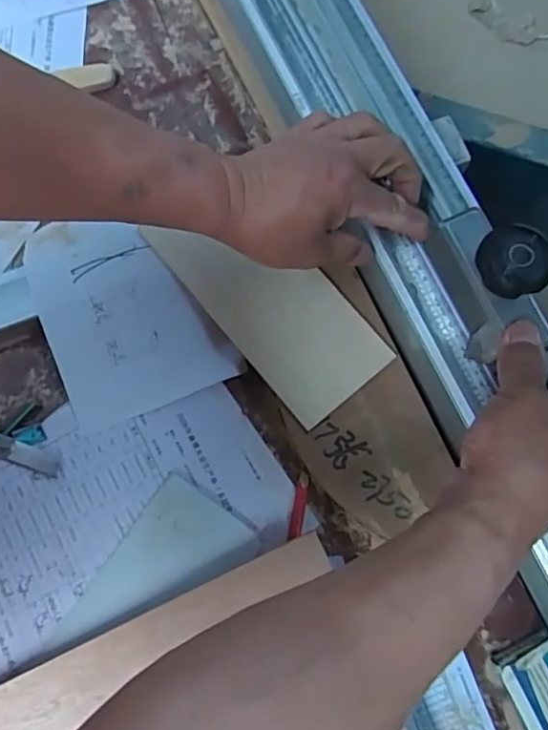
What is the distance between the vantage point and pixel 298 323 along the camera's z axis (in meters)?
0.496

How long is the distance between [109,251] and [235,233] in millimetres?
180

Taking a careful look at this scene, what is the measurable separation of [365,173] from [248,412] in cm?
22.7

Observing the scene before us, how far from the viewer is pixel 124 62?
580mm

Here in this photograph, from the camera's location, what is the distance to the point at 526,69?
158.9 centimetres

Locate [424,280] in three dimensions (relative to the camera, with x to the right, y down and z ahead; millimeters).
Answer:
(115, -65, 439)

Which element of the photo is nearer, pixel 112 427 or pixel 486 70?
pixel 112 427

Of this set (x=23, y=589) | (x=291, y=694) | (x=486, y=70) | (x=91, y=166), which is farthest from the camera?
(x=486, y=70)

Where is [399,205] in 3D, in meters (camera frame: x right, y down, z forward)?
(0.089, -0.113, 0.407)

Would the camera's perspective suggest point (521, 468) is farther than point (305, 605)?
Yes

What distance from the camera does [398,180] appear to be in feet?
1.386

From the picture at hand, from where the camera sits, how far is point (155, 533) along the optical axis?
48.0 centimetres

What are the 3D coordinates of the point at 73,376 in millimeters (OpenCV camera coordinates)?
(-176, 10, 507)

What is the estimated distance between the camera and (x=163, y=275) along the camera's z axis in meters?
0.504

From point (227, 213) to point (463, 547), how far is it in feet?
0.756

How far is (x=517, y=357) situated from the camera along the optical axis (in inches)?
13.92

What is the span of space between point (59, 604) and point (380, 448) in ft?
0.963

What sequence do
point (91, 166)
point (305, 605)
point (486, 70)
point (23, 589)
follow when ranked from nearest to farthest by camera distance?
point (305, 605)
point (91, 166)
point (23, 589)
point (486, 70)

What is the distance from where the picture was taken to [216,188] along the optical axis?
33.9 centimetres

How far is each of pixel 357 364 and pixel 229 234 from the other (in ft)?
0.575

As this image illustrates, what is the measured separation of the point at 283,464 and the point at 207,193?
25.5cm

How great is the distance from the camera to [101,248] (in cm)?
50.8

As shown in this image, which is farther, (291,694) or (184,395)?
(184,395)
